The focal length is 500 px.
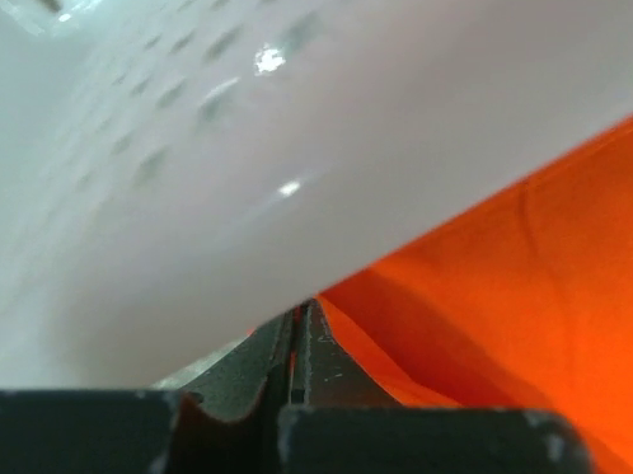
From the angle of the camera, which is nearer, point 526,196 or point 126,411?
point 126,411

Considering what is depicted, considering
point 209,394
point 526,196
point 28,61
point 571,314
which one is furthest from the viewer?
point 571,314

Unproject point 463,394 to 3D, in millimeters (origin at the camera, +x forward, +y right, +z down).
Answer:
(213, 64, 68)

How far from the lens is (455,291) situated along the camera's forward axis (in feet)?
0.590

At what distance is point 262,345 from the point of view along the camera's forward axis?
10.3 centimetres

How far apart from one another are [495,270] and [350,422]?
0.152 m

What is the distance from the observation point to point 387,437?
3.2 centimetres

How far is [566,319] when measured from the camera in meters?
0.182

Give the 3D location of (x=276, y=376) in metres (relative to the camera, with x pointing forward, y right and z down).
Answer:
(0.087, -0.007, 0.025)

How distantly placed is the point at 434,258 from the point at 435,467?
14.6 cm

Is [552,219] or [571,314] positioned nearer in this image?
[552,219]

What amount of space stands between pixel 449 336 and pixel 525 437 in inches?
6.63

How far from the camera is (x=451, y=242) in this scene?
0.167m

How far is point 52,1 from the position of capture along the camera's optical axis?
0.125m

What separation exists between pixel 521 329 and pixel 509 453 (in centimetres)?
17.2

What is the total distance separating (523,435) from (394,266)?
145mm

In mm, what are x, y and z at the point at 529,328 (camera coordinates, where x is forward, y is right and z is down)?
(187, 81, 35)

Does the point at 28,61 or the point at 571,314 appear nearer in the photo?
the point at 28,61

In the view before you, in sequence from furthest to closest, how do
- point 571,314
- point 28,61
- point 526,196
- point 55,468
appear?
point 571,314 > point 526,196 > point 28,61 > point 55,468

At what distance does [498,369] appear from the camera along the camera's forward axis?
203 mm

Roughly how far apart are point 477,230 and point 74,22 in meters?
0.131

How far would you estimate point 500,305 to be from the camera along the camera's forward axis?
182mm

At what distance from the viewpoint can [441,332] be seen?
192mm
